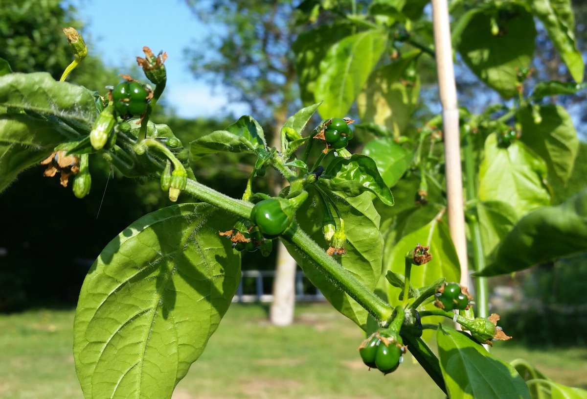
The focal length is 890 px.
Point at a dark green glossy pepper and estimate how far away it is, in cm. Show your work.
Pixel: (272, 217)
Endpoints: (251, 220), (292, 213)
Size in the image = √((292 - 251)² + (220 - 213)²) = 42 px
Physical size ≈ 1.4 cm
Depth = focal length · physical size / size in the image = 890 · 1.4 / 42 = 29.7 cm
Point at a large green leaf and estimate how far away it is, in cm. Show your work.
Pixel: (354, 248)
Endpoints: (335, 196), (357, 324)
Size in the image = √((357 - 335)² + (324 - 196)²) = 130 px
Physical size ≈ 5.1 cm
Depth = focal length · physical size / size in the image = 890 · 5.1 / 130 = 34.9 cm
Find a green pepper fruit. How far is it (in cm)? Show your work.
Pixel: (382, 350)
Endpoints: (363, 360), (402, 340)
Size in the image = √((402 - 363)² + (360 - 340)²) = 44 px
Physical size ≈ 1.4 cm
Depth = focal length · physical size / size in the image = 890 · 1.4 / 44 = 28.3 cm
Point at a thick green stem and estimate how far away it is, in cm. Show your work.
Pixel: (475, 230)
Endpoints: (466, 135), (484, 316)
Size in the image = √((484 - 466)² + (316 - 135)²) = 182 px
Physical size ≈ 9.1 cm
Depth = focal length · physical size / size in the image = 890 · 9.1 / 182 = 44.5 cm
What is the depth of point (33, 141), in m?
0.300
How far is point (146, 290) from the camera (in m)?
0.335
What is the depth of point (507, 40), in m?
0.505
